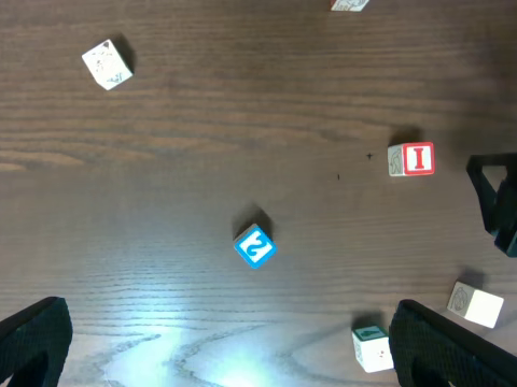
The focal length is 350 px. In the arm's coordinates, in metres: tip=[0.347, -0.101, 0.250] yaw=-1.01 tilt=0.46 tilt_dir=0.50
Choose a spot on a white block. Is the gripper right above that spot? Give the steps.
White block: at (102, 59)
Spot straight below the gripper: (218, 227)
Gap right in the picture ≈ -0.108 m
Gap up in the picture ≈ 0.155 m
Picture right, in the arm's axes = (cos(yaw), sin(yaw)) = (cos(-1.01), sin(-1.01)) = (0.532, -0.847)
Picture up, in the arm's axes = (-sin(yaw), cos(yaw)) = (0.847, 0.532)
Move = gap right * picture right + gap up * picture up = -0.108 * (0.532, -0.847) + 0.155 * (0.847, 0.532) = (0.074, 0.174) m
Target = tip + move = (0.347, -0.101) + (0.074, 0.174) = (0.421, 0.073) m
Length of the move = sqrt(0.074^2 + 0.174^2) = 0.189 m
Lined up (within 0.02 m)? 0.189 >= 0.02, so no
